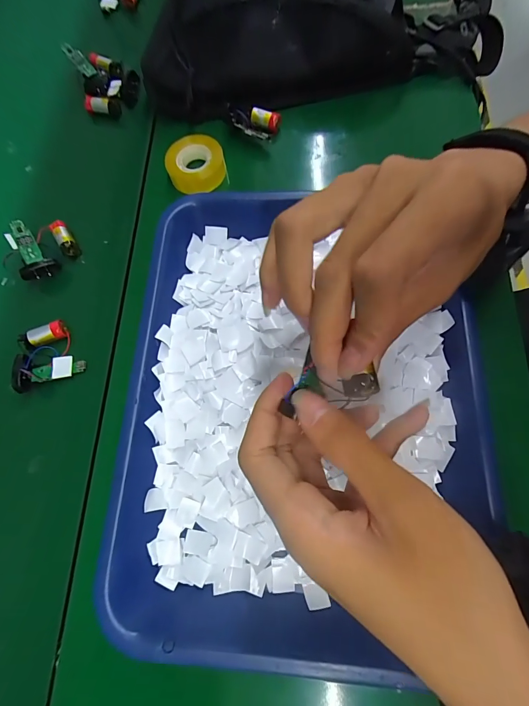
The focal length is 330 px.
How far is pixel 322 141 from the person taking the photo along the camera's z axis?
33.9cm

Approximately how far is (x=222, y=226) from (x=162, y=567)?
27.7 centimetres

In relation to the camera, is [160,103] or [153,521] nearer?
[153,521]

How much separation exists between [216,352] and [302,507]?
146 millimetres

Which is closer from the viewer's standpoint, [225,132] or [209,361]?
[209,361]

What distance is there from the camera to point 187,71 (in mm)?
324

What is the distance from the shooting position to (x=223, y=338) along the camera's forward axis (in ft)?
0.828

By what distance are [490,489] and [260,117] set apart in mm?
389

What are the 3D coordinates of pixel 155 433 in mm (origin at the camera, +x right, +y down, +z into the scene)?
(-79, 58, 239)

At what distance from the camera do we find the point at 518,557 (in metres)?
0.156

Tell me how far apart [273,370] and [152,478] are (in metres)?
0.118

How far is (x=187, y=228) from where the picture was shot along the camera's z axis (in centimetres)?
29.7

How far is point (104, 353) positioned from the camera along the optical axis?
1.147 ft

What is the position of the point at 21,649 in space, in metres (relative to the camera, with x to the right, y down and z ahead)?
(-0.176, 0.215, 0.238)

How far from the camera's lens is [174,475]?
0.789 feet

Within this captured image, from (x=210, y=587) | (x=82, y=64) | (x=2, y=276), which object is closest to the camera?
(x=210, y=587)

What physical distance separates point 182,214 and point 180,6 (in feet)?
0.691

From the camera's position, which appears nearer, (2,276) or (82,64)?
(2,276)

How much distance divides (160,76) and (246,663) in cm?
48.1

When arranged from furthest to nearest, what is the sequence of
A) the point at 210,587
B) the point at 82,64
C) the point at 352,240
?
the point at 82,64, the point at 210,587, the point at 352,240

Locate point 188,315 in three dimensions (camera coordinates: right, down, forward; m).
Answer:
(-0.062, -0.030, 0.265)

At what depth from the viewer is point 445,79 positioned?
360mm

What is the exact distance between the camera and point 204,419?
244mm
